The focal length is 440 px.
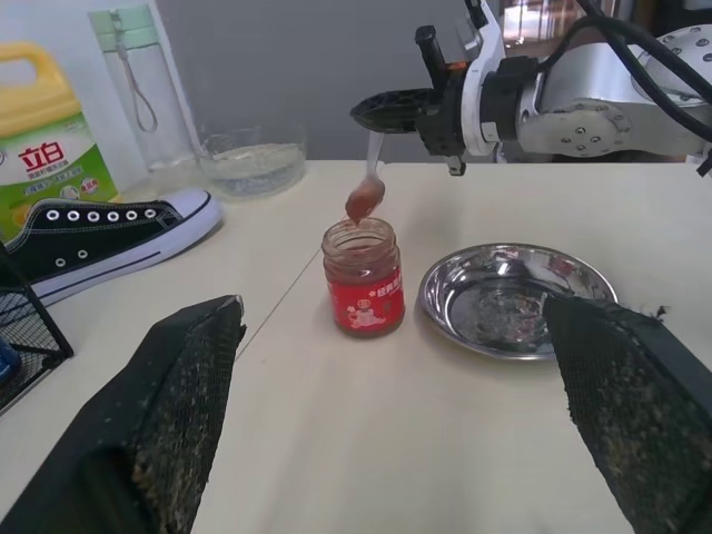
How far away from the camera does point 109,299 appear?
44.0 centimetres

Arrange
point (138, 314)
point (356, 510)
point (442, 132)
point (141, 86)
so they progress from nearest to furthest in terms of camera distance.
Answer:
1. point (356, 510)
2. point (442, 132)
3. point (138, 314)
4. point (141, 86)

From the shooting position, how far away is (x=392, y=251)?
0.307m

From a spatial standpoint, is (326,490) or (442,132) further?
(442,132)

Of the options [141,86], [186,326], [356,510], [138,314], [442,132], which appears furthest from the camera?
[141,86]

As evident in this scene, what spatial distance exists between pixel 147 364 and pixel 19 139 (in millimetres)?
527

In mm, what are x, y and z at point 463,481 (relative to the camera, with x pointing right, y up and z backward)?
(58, -114, -238)

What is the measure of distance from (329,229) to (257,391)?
4.98 inches

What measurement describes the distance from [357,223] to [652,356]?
26.7 centimetres

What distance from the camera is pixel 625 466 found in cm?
7.2

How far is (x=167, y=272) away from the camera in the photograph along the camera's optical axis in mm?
473

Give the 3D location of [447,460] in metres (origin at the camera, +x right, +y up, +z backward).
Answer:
(0.052, -0.108, -0.250)

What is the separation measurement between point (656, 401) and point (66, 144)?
599mm

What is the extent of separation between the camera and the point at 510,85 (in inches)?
11.06

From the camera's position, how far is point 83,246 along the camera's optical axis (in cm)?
44.7

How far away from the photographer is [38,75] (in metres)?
0.493

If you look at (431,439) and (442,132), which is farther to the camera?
(442,132)

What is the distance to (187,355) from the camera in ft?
0.231

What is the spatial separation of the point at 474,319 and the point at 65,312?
38.8 cm

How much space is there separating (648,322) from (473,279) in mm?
291

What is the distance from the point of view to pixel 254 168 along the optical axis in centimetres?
58.5

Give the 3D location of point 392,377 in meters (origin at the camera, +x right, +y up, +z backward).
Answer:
(0.025, -0.074, -0.306)
